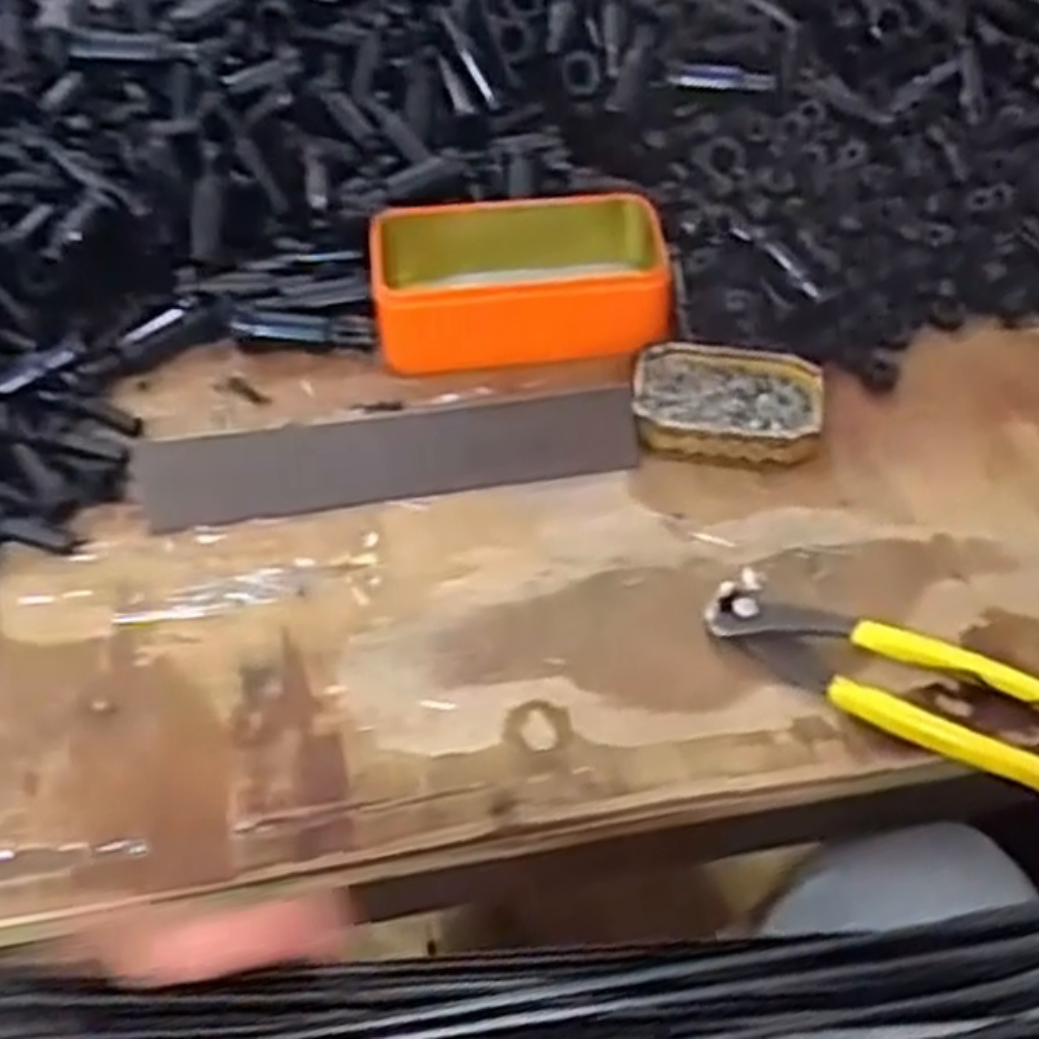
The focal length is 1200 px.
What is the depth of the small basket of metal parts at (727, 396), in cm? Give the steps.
Edges: (631, 392), (824, 415)
True span ~ 9.4 cm
Span in pixels = sqrt((824 - 631)**2 + (415 - 392)**2) = 194 px
Distance from the camera = focal length * true span / span in pixels = 1200 * 9.4 / 194 = 58.1 cm
